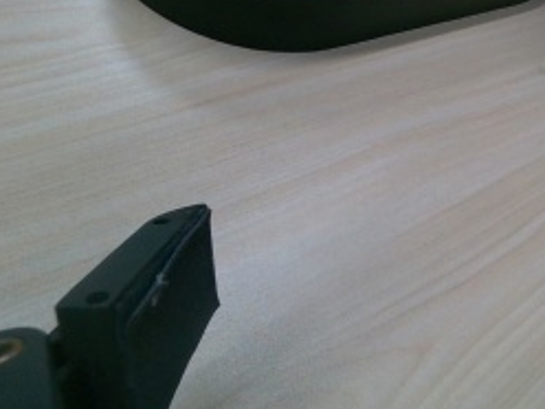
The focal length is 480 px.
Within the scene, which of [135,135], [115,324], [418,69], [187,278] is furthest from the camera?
[418,69]

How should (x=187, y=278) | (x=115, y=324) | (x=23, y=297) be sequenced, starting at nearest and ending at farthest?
(x=115, y=324) < (x=187, y=278) < (x=23, y=297)

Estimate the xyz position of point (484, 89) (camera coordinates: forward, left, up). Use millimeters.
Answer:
(226, -106, 58)

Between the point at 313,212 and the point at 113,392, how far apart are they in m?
0.11

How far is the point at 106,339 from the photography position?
70 mm

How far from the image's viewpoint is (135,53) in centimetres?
20.0

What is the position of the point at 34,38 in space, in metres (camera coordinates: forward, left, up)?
(0.195, 0.089, 0.063)

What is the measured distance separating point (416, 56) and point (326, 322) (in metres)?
0.15

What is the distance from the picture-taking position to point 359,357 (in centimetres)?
14.7

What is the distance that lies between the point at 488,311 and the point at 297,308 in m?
0.07

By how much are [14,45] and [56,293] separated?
0.10 m

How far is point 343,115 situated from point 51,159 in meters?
0.11

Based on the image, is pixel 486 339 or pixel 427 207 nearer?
pixel 486 339

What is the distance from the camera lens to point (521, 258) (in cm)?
17.5

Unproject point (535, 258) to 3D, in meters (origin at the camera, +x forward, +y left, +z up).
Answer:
(0.176, -0.104, -0.022)

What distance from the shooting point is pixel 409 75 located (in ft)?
0.73

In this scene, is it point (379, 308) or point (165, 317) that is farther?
point (379, 308)

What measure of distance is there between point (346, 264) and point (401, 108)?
8.4 centimetres

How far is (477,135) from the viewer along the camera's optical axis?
0.21m

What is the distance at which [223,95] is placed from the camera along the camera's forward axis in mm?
195

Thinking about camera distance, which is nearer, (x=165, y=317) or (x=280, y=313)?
(x=165, y=317)

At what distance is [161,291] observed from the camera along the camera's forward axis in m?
0.08

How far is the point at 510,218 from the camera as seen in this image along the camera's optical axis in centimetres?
18.5
